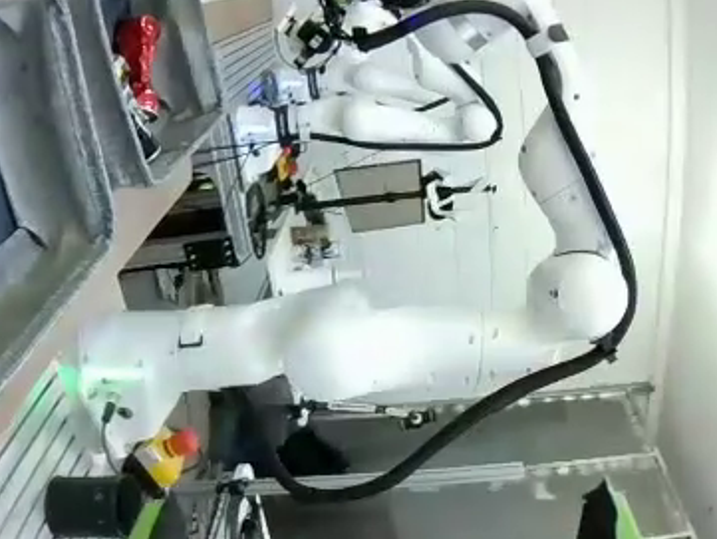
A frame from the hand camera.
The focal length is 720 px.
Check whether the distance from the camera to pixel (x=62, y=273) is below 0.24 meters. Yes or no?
no
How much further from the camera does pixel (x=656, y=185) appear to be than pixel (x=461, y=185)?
Looks like 1.21 meters.
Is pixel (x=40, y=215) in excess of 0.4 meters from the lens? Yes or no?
yes
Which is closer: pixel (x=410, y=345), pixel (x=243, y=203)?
Pixel (x=410, y=345).
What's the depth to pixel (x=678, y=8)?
That's 3.39 meters.
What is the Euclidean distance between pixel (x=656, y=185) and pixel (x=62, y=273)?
That's roughly 3.80 meters.
